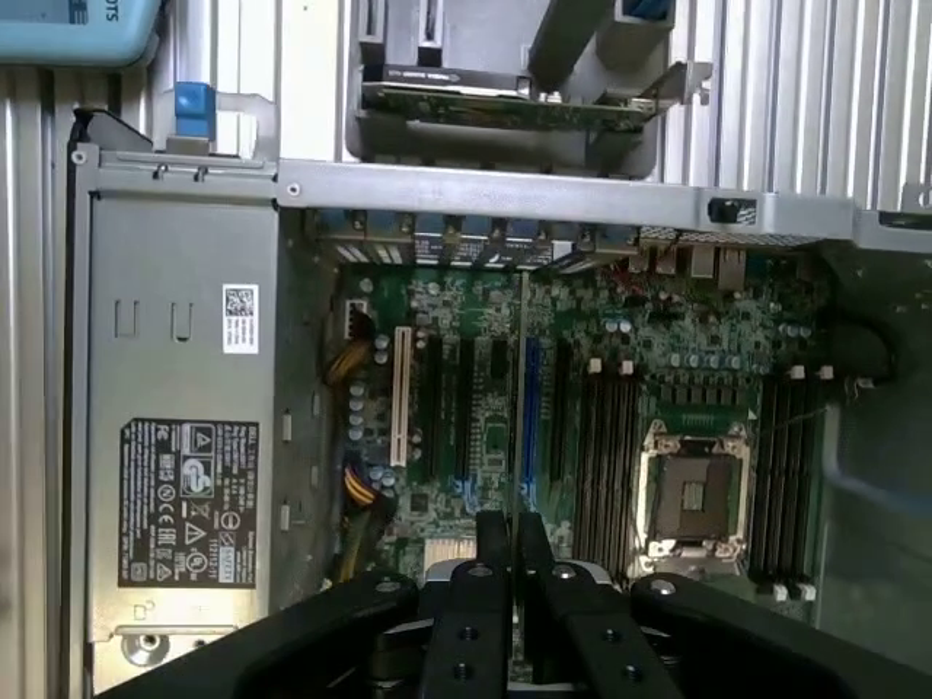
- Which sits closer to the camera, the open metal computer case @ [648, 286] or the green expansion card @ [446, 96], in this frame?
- The green expansion card, it seems.
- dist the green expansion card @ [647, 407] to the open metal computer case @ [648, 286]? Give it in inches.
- Around 3.1in, point to point.
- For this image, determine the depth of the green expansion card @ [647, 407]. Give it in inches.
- 14.9in or so.
